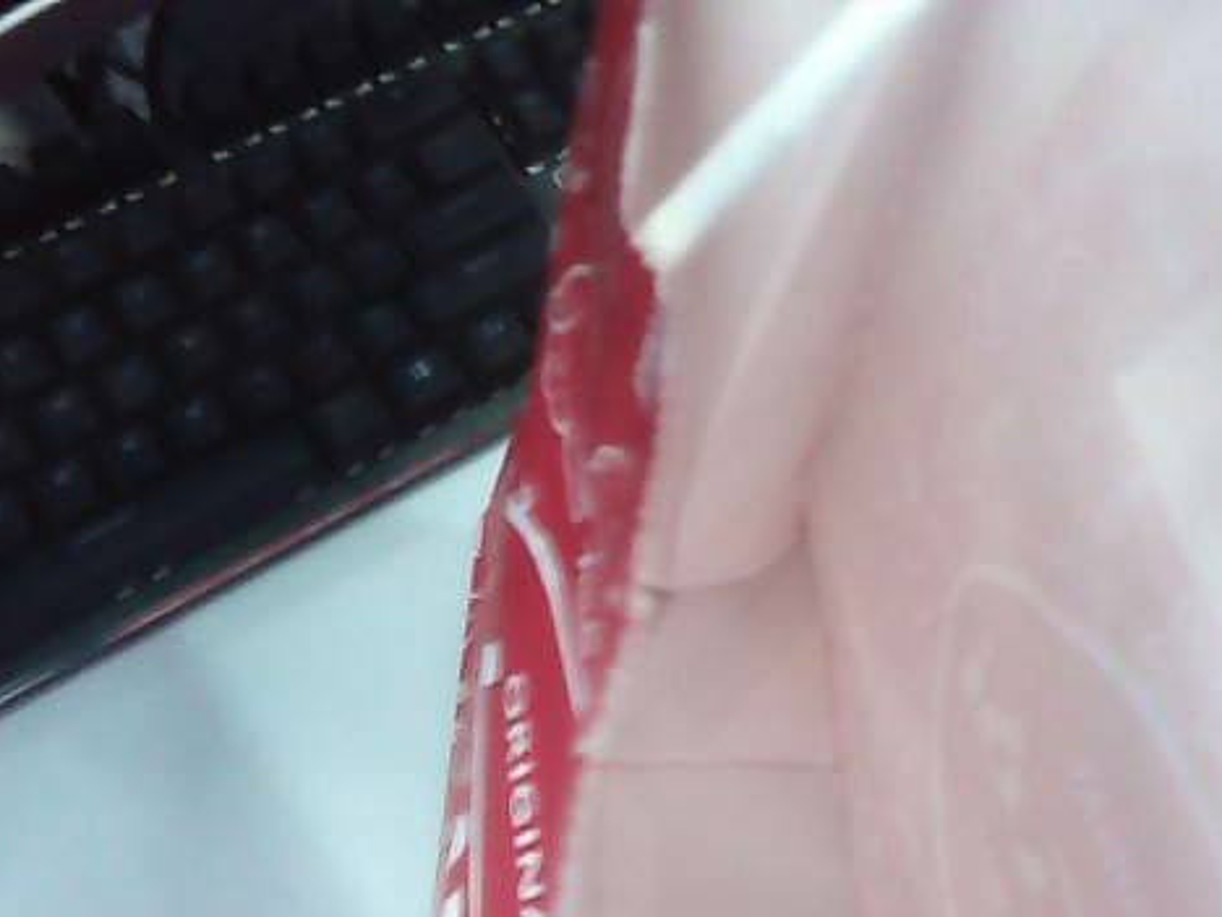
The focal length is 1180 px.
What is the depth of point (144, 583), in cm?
33.4
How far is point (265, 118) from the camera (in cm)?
36.8
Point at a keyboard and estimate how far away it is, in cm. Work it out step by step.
Pixel: (139, 359)
Endpoints: (48, 150), (273, 557)
Size in the image = sqrt((273 - 48)**2 + (557 - 150)**2) = 465 px
Actual size ~ 14.1 cm
Depth = focal length * actual size / size in the image = 1180 * 14.1 / 465 = 35.8 cm
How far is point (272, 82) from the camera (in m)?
0.370
